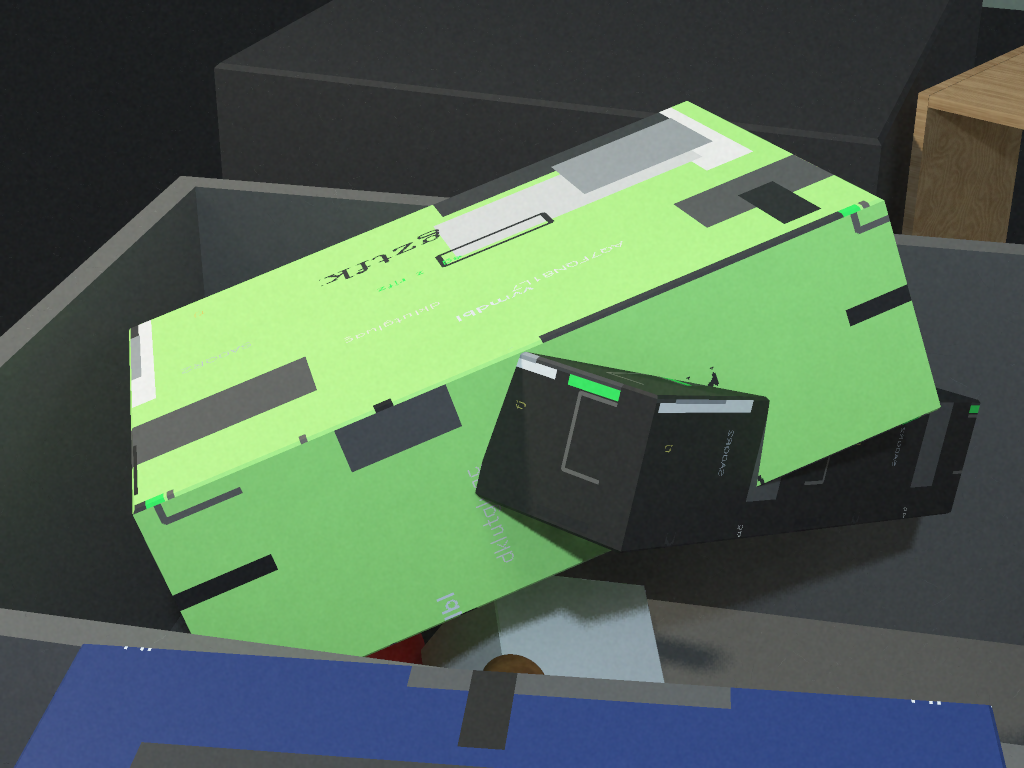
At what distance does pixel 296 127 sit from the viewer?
4.710 feet

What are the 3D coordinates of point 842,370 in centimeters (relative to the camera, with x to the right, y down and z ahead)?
(8.6, -0.4, 43.6)

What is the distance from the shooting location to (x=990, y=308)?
613mm

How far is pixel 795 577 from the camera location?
0.681m

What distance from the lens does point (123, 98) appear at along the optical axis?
3.859 meters

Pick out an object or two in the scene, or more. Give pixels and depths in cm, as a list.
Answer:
- box (696, 461): 41.3 cm

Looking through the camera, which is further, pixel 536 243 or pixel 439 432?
pixel 536 243

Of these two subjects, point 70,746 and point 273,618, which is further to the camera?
point 273,618

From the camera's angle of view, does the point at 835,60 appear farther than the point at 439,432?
Yes

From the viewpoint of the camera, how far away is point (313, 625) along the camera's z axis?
0.427m

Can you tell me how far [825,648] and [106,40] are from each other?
12.856ft

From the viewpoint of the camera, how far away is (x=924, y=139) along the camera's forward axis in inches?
52.62

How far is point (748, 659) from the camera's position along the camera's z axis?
0.664m

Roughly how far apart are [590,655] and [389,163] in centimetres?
92.2

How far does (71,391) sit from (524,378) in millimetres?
216

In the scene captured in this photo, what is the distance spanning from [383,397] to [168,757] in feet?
0.517

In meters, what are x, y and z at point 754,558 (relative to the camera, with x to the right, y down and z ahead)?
(0.098, 0.071, 0.681)

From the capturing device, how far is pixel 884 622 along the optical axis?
682 mm
